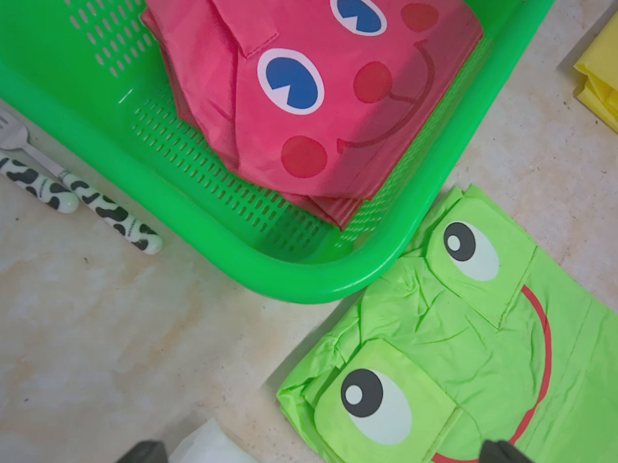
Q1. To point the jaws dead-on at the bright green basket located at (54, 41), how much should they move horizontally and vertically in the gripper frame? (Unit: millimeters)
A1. 152 millimeters left, 108 millimeters up

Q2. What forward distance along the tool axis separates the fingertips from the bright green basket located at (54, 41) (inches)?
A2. 6.6 inches

